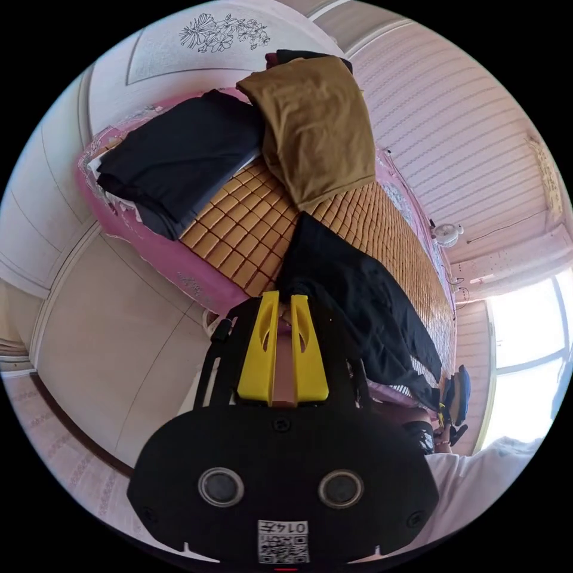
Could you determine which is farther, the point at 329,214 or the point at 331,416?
the point at 329,214

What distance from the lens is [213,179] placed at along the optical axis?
0.711ft

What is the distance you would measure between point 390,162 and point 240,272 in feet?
6.278

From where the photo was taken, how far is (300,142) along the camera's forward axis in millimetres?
254

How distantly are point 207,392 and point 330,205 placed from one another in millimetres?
462

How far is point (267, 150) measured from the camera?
0.282m

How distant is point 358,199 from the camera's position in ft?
1.651

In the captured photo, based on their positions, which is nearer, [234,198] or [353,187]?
[234,198]

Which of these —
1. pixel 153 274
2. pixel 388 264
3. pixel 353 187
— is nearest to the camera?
pixel 353 187

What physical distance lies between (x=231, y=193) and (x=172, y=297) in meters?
0.579

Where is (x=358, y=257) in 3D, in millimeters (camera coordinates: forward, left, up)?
(381, -168, 85)

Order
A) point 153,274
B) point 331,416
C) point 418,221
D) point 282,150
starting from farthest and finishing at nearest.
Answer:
point 418,221 → point 153,274 → point 282,150 → point 331,416

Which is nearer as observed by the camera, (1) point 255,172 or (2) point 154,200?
(2) point 154,200

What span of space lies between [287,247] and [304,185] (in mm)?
142

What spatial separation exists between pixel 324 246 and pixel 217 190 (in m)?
0.232

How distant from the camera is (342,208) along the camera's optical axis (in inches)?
17.04

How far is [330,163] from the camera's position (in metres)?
0.287

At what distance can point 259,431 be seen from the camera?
0.142 ft

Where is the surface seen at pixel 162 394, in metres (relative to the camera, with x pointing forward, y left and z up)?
(0.514, 0.537, -0.430)

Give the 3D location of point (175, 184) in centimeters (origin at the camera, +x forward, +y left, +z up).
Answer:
(17.9, 16.2, 15.4)

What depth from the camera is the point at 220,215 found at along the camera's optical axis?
0.253 m

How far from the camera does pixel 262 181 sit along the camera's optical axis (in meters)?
0.313

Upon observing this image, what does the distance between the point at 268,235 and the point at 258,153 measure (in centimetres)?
20.2
